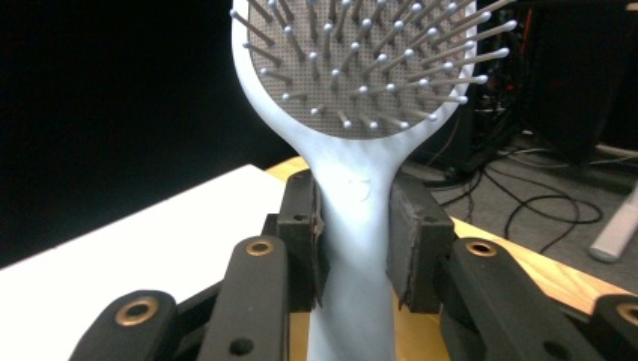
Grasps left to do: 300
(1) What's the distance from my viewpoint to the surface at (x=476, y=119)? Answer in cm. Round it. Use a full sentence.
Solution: The surface at (x=476, y=119) has a depth from the camera of 150 cm.
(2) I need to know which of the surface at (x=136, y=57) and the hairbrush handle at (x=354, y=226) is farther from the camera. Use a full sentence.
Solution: Given the surface at (x=136, y=57) and the hairbrush handle at (x=354, y=226), the farther one from the lens is the surface at (x=136, y=57).
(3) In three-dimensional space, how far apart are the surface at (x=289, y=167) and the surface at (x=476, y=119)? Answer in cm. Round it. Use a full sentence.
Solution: The distance of the surface at (x=289, y=167) from the surface at (x=476, y=119) is about 130 cm.
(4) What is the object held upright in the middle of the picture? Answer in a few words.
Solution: A light blue hairbrush
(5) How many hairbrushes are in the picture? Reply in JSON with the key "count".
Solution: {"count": 1}
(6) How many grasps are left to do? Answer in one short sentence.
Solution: There are 300 grasps left to do.
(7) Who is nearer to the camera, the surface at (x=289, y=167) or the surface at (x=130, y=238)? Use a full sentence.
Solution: Looking at the surface at (x=289, y=167) and the surface at (x=130, y=238), what sits nearer the lens is the surface at (x=130, y=238).
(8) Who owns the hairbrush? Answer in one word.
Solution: Unknown
